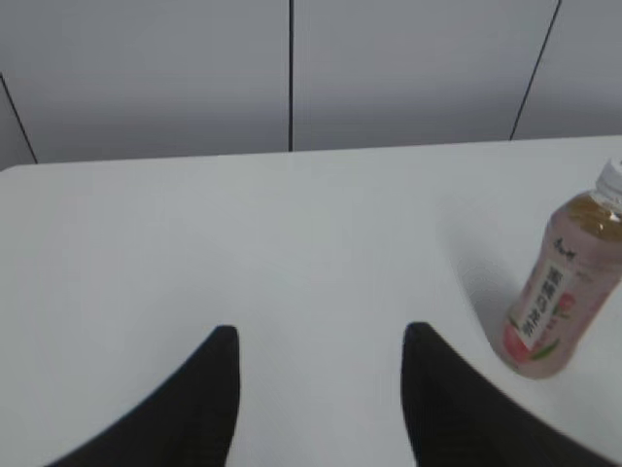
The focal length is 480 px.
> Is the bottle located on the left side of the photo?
No, the bottle is on the right side of the photo.
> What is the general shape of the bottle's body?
The body of the bottle is roughly cylindrical.
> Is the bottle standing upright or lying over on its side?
Standing upright
> Roughly how far is the cap located at (612,180) from point (251,392) in the actual scene?
Approx. 30 centimeters
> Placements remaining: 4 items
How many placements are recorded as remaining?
There are 4 items remaining to be placed.
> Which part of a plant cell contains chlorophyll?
Chlorophyll is contained in the chloroplasts of a plant cell.
